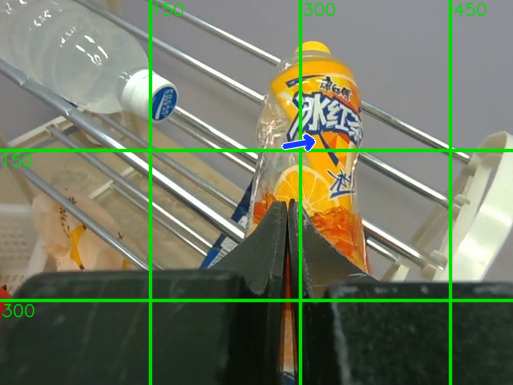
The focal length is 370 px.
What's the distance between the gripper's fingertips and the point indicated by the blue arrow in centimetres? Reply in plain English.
The gap between the jaw tips and the point indicated by the blue arrow is about 4.8 centimetres.

